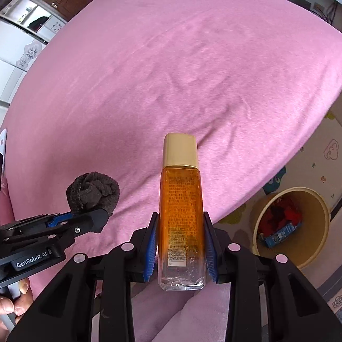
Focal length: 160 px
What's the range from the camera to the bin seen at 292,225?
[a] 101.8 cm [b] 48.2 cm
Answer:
[b]
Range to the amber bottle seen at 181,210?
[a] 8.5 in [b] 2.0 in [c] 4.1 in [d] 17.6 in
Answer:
[c]
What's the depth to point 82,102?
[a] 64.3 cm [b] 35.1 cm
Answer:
[b]
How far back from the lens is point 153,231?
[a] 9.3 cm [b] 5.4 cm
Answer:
[a]
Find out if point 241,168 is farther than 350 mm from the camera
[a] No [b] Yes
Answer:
[a]
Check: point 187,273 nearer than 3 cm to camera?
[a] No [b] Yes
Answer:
[a]
